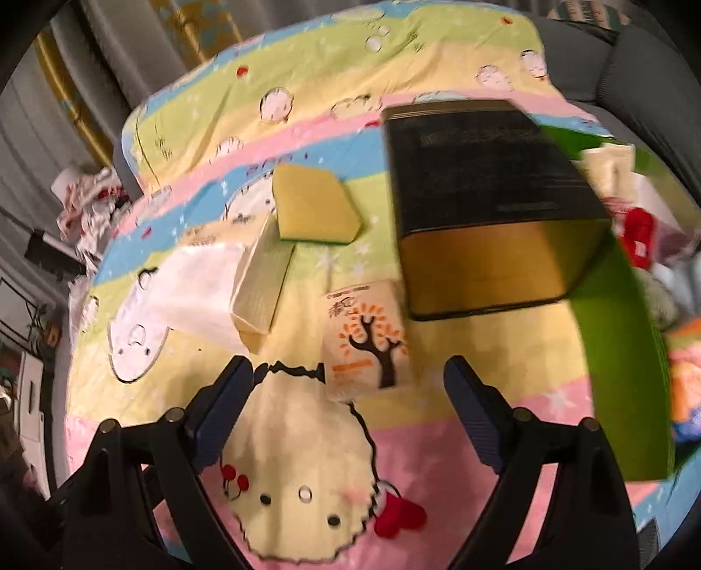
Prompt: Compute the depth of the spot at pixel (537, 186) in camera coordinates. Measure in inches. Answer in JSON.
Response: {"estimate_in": 3.9}

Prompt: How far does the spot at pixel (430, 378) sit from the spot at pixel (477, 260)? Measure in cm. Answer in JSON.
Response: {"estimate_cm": 8.0}

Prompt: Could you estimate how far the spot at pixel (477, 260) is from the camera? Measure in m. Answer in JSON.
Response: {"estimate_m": 0.120}

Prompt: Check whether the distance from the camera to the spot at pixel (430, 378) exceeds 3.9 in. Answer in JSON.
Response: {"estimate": true}

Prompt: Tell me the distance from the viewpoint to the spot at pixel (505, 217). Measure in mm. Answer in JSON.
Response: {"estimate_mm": 97}

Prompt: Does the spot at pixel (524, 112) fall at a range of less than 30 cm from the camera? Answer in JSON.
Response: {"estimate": true}

